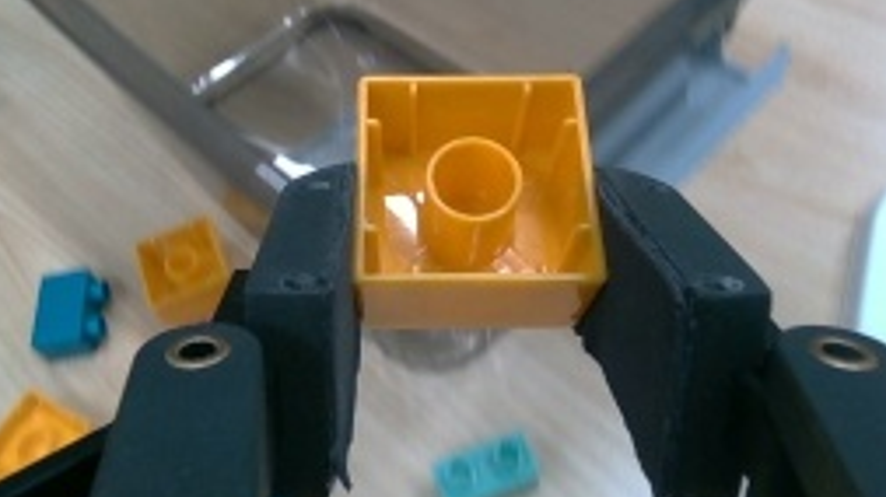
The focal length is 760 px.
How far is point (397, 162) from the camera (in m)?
0.11
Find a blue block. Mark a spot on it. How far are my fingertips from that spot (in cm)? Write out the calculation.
Where the fingertips would meet: at (471, 225), depth ≈ 11.2 cm
Blue block: at (488, 470), depth ≈ 23.6 cm
Forward = object depth - fingertip depth = 23.6 - 11.2 = 12.4 cm
Right of the fingertips ≈ 1.5 cm
Down from the fingertips ≈ 8.3 cm
Total distance = √(forward² + right² + down²) = √(12.4² + 1.5² + 8.3²) = 15.0 cm
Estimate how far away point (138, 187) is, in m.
0.34
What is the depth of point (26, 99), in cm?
38.6
